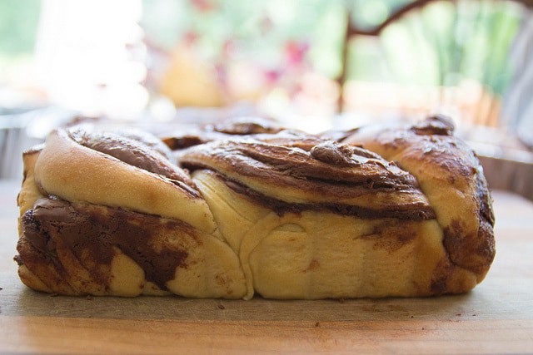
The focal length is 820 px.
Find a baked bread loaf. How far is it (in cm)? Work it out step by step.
Pixel: (255, 213)
Edges: (22, 213), (491, 213)
Span in the image = 491 - 22 = 469 px
Actual span ≈ 22.5 cm
Depth = focal length × actual span / span in the image = 820 × 22.5 / 469 = 39.3 cm
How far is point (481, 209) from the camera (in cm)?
40.8
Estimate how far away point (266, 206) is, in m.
0.39
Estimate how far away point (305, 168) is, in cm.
38.7
